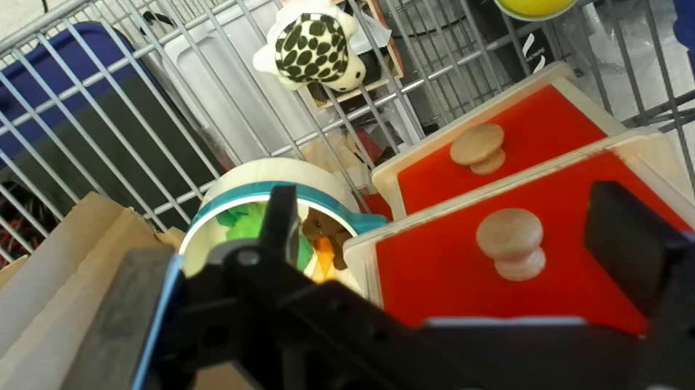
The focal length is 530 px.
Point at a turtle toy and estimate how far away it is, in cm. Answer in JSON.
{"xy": [305, 55], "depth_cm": 30.9}
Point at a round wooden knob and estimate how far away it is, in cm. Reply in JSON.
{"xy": [476, 151], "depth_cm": 29.5}
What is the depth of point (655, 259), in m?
0.13
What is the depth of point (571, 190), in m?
0.22
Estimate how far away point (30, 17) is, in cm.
101.6
